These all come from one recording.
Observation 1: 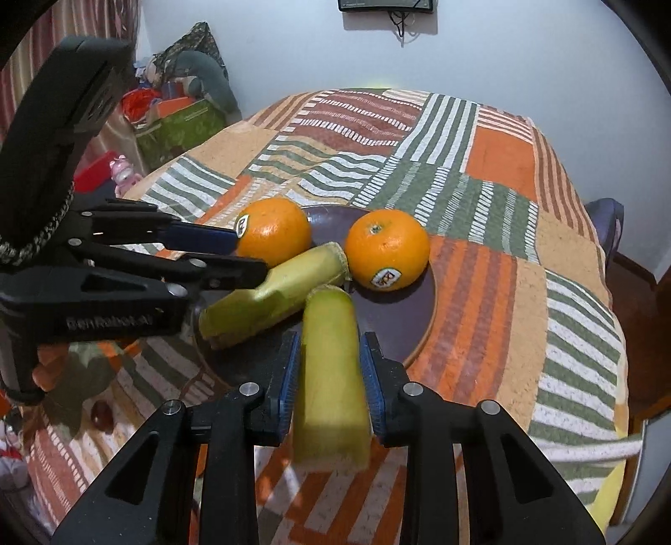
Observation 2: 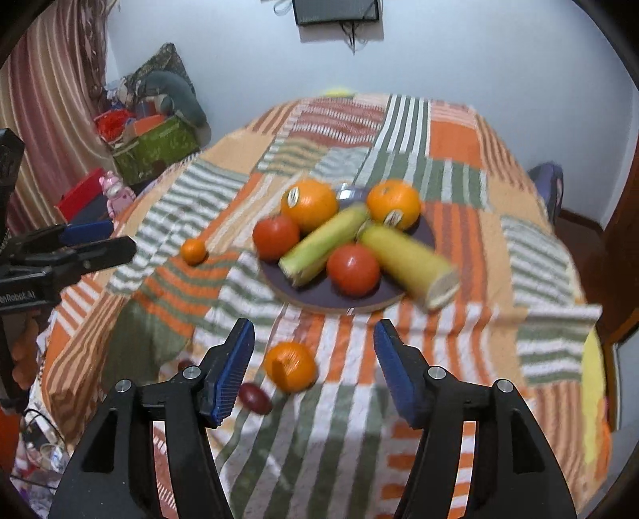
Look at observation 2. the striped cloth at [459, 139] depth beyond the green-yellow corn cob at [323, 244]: 17 cm
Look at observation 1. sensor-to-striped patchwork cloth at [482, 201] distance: 27 cm
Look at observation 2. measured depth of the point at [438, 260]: 17 cm
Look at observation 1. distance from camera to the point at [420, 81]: 86 cm
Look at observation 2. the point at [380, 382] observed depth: 16 cm
